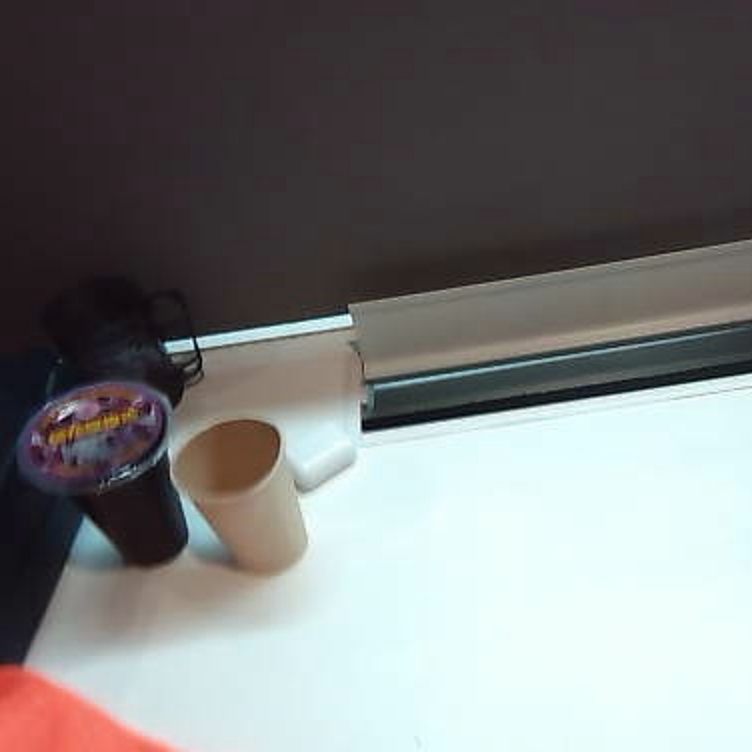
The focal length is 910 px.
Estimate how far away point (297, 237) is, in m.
0.725
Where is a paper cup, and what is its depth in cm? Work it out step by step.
Location: (235, 475)
Edges: (220, 422), (258, 571)
Size in pixels = sqrt((258 - 220)^2 + (571 - 422)^2) = 154 px
Actual size: about 10.4 cm
Distance from the camera = focal length * actual size / size in pixels = 910 * 10.4 / 154 = 61.5 cm
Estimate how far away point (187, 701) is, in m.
0.568
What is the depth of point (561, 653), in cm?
55.7
